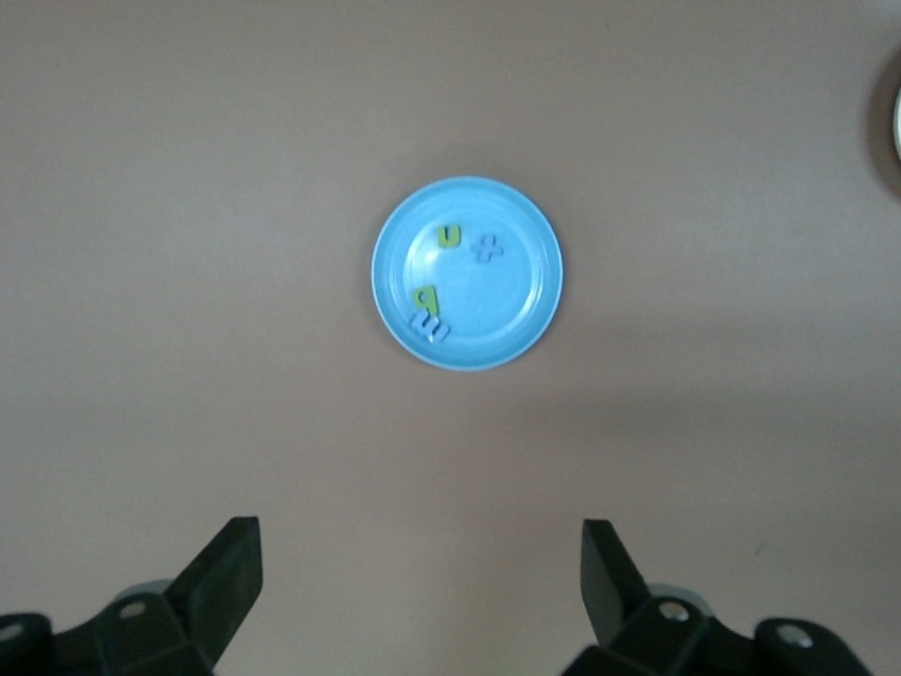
would the blue plate be more than 4 inches across
yes

